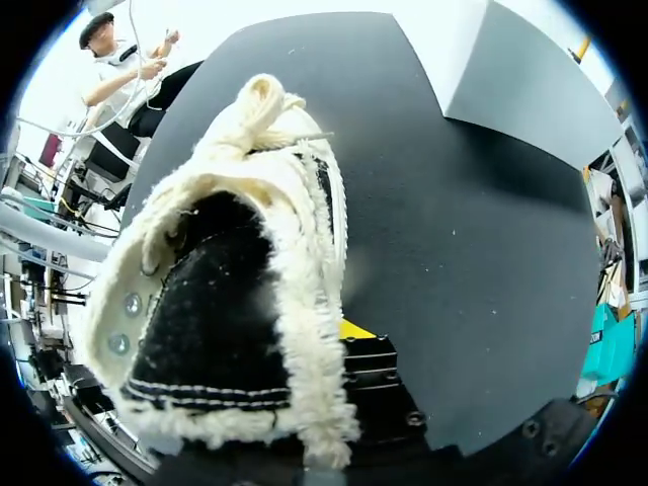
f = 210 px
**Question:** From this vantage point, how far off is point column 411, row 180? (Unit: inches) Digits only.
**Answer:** 6.0

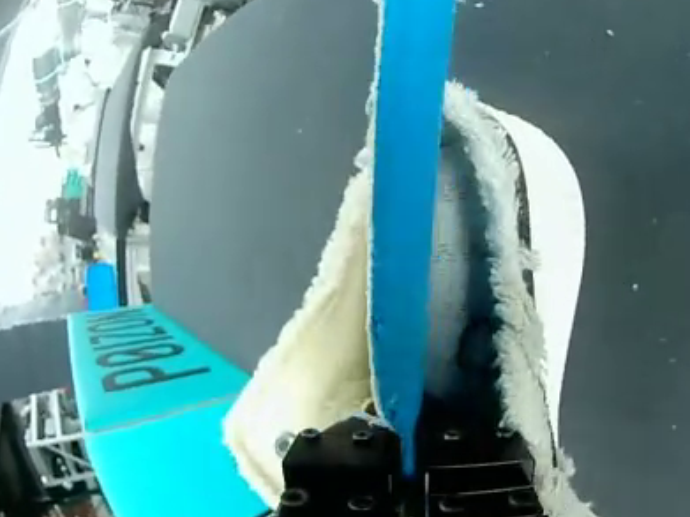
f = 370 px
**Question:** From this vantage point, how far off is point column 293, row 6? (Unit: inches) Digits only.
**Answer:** 10.0

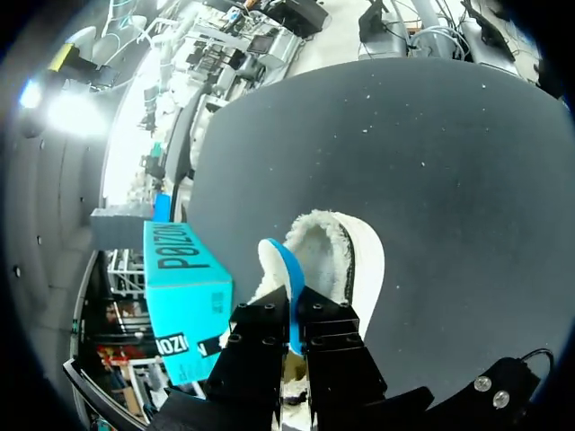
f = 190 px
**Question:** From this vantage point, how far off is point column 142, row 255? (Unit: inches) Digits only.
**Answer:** 131.0

